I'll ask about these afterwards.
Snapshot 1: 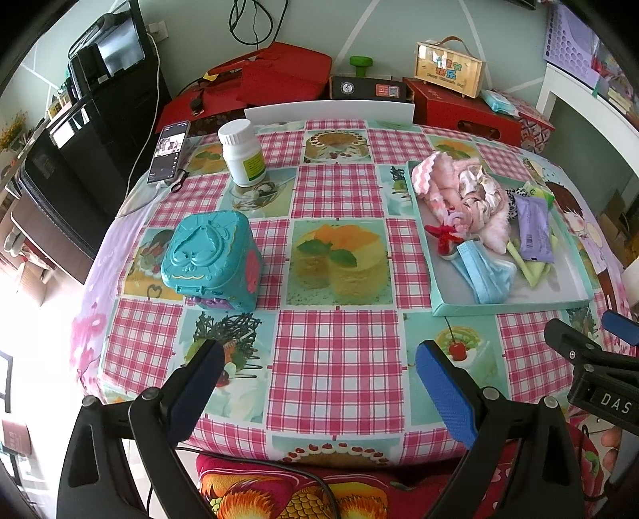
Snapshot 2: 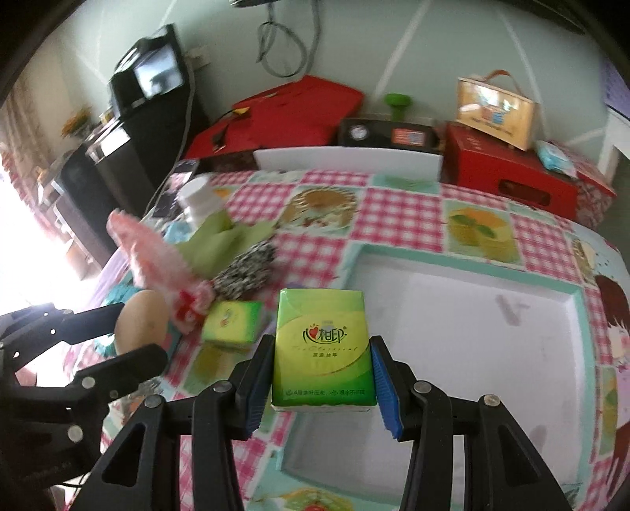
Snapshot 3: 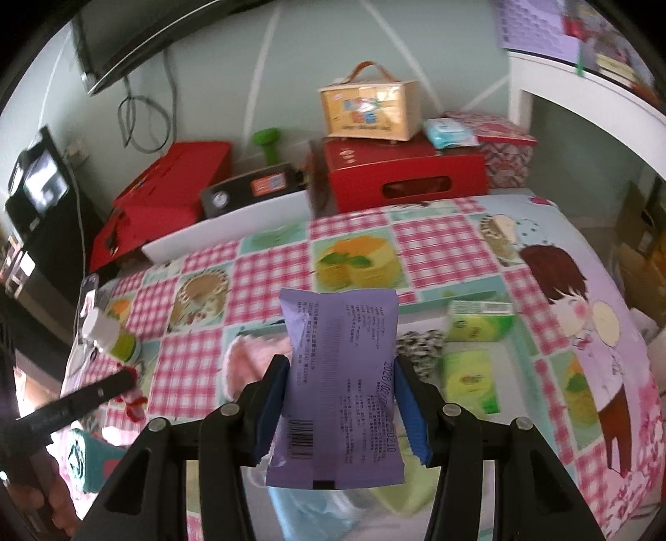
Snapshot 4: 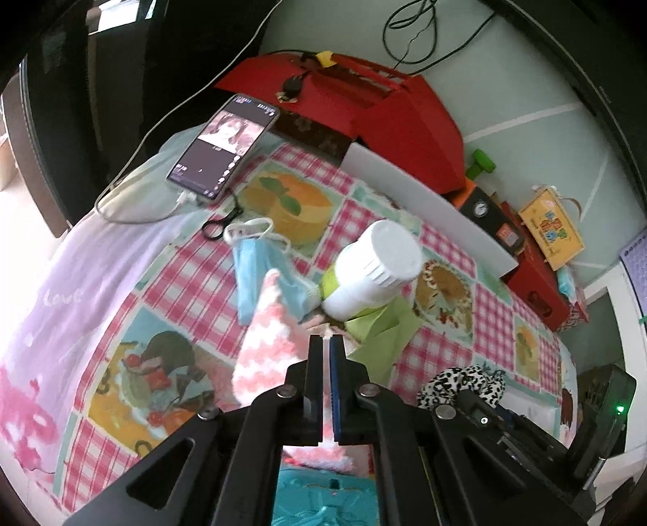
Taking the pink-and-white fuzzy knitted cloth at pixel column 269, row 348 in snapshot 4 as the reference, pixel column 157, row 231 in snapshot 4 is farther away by 8.4 cm.
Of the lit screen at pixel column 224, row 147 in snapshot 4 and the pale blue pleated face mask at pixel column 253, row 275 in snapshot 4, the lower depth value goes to the pale blue pleated face mask.
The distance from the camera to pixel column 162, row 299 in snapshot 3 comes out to 37.4 cm.
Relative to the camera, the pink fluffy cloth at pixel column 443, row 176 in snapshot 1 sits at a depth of 27.3 cm.
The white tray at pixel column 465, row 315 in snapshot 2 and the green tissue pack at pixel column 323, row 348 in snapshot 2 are 18.1 cm apart.
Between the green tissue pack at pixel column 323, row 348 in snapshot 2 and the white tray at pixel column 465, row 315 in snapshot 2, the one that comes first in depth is the green tissue pack.
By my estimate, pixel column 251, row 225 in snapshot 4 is 23.6 cm from the camera.
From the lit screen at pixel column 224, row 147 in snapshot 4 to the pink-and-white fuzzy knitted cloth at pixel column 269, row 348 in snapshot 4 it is 24.6 cm.
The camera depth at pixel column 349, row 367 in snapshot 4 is 9.3 cm.
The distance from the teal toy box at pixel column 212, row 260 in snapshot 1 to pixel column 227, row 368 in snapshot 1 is 11.2 cm.
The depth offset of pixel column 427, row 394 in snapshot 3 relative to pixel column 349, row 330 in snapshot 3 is -3.0 cm.
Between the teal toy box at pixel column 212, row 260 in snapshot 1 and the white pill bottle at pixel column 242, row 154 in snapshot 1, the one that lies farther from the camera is the white pill bottle.
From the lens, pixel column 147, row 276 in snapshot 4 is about 18.4 cm away.
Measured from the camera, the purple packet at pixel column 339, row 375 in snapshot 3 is 10.5 cm away.
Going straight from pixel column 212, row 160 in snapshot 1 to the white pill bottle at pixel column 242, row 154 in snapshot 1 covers 15.6 cm.
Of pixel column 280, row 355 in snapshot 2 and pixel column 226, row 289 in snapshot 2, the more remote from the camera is pixel column 226, row 289 in snapshot 2.
